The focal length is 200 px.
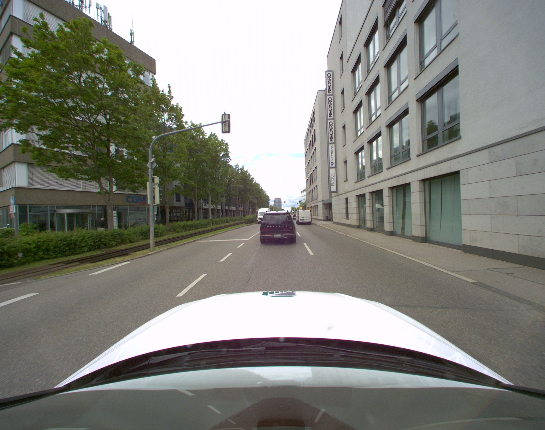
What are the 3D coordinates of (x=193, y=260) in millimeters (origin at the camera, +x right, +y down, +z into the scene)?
(-2950, 1637, 7225)

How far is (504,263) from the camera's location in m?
5.28

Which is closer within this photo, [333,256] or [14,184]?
[333,256]

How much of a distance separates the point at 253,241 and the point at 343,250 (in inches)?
206

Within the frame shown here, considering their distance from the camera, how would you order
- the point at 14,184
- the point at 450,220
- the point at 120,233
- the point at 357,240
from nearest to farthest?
the point at 450,220 → the point at 357,240 → the point at 120,233 → the point at 14,184

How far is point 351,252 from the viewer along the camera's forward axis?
776cm

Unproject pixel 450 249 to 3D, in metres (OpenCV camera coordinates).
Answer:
(6.10, 1.25, 7.13)

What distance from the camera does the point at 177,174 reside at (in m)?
21.1

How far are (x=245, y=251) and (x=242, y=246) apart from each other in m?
1.51

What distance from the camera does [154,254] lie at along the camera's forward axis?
30.1ft

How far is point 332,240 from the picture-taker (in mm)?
10981

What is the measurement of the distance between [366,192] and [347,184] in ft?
14.6

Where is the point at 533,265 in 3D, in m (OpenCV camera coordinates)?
(6.30, 1.25, 5.00)

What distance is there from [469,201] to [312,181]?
35.4 m

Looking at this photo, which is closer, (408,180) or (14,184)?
(408,180)

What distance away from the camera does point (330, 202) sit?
27.3m

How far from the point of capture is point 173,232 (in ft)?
64.6

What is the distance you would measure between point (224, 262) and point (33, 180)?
21.1 meters

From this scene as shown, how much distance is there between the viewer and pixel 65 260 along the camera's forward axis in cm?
897

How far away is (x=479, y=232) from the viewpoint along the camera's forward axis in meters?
6.33

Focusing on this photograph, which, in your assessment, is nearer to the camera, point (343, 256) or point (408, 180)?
point (343, 256)

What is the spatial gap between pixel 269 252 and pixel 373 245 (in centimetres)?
471

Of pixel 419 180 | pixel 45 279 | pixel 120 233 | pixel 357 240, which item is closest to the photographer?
pixel 45 279
